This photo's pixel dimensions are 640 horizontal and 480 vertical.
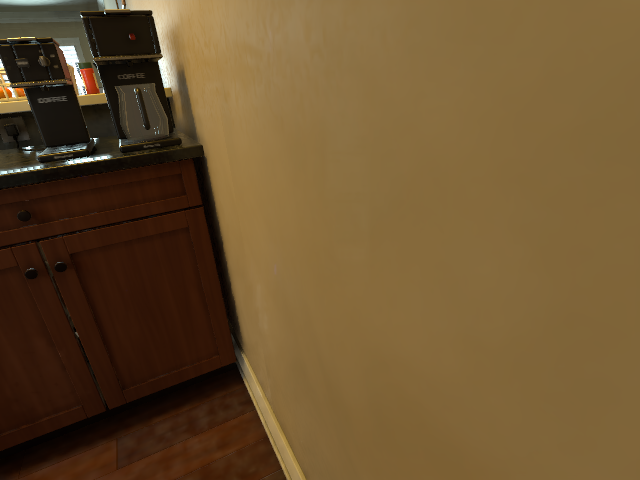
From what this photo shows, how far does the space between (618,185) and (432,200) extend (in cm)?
12.1

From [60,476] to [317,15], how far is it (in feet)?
4.850

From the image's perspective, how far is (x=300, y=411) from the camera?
83.3cm

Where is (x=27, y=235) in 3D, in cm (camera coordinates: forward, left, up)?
(99.7, 77.2, 1.2)

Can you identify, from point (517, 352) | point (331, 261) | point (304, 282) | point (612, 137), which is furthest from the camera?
point (304, 282)

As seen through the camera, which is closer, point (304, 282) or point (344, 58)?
point (344, 58)

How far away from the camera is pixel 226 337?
1.371m

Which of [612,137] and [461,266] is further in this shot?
[461,266]

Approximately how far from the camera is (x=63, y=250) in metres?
1.046

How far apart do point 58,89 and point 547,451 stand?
1.382 meters

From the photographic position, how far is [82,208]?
3.413 feet

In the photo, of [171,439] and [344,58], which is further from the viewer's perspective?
[171,439]

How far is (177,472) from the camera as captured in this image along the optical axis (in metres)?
1.148

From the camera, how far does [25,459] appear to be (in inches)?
48.54

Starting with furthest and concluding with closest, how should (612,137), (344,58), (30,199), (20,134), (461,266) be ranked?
1. (20,134)
2. (30,199)
3. (344,58)
4. (461,266)
5. (612,137)

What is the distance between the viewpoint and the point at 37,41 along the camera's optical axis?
94.4 centimetres

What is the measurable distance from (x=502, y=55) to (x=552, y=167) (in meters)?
0.065

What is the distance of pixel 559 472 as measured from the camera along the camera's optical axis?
234 mm

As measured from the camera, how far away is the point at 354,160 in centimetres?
36.1

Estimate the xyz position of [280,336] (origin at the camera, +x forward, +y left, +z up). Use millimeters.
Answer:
(826, 86, -211)

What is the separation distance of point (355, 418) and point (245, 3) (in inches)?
23.41

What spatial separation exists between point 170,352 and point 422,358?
1169 millimetres

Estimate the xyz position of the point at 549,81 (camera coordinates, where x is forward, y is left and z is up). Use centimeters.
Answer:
(18.1, -11.0, 7.6)
